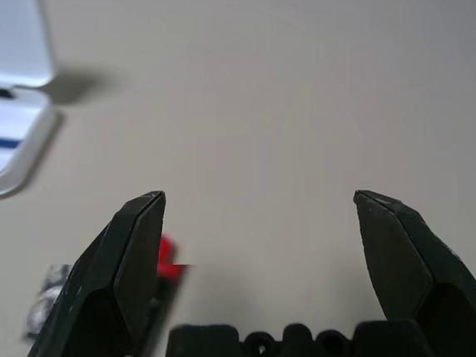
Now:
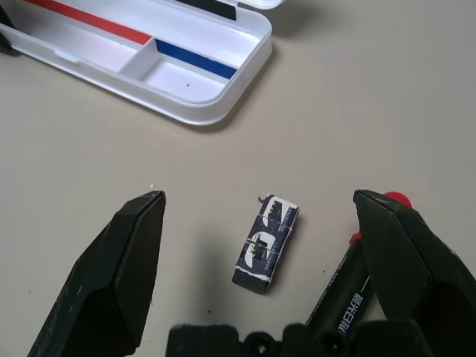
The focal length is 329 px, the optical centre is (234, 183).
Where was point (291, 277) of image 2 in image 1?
hidden
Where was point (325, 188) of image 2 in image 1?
hidden
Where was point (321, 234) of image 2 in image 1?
hidden
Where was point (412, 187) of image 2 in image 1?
[190, 215]
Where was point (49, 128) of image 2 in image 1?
out of view
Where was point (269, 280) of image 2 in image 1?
hidden
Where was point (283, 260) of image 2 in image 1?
hidden
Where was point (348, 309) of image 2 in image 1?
hidden
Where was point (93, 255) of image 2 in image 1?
on the gripper
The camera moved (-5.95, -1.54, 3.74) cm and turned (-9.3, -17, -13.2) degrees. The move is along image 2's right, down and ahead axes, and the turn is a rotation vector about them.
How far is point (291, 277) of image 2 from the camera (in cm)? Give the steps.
Same point in image 1: hidden, so can't triangulate
Depth by eye ≈ 15.1 cm
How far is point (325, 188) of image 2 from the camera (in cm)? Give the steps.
Same point in image 1: hidden, so can't triangulate
Depth by eye ≈ 17.1 cm
